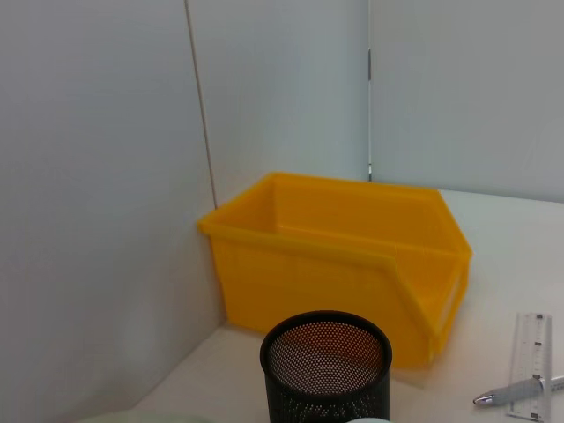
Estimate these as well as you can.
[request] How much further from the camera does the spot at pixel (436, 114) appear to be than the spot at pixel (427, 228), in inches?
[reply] 10.3 inches.
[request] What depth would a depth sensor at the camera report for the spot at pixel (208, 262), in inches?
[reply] 20.3 inches.
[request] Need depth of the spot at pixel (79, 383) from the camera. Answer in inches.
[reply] 15.8 inches.
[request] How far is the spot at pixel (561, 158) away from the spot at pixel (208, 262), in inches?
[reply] 20.1 inches.
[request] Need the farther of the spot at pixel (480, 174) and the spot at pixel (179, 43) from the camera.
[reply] The spot at pixel (480, 174).
